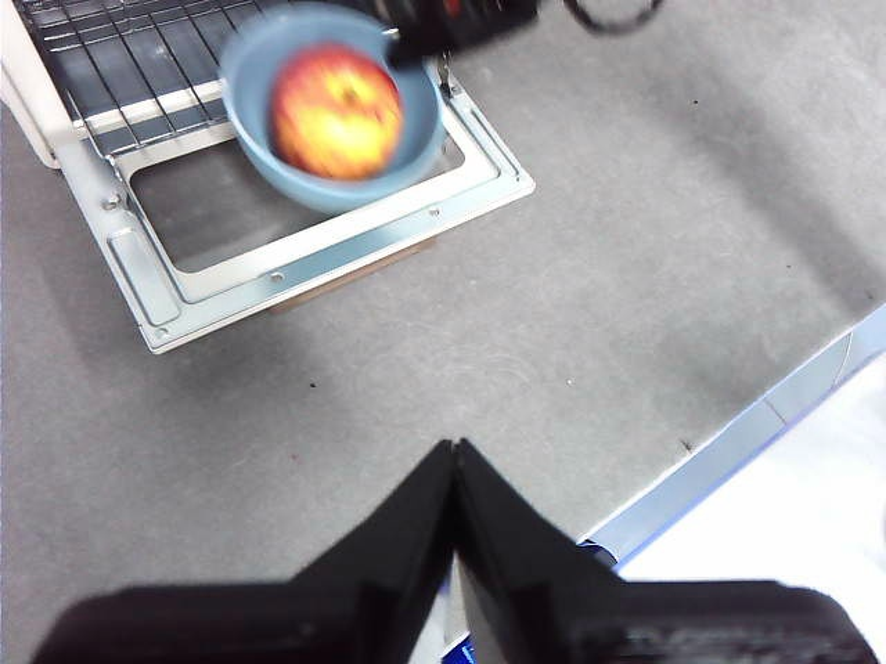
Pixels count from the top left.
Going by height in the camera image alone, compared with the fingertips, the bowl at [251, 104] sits higher.
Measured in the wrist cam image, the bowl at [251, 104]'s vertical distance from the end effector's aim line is 6.7 centimeters up.
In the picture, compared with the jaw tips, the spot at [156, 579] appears lower.
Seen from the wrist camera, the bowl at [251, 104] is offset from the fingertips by 13.0 centimeters left.
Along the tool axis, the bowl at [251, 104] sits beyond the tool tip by 32.4 centimeters.
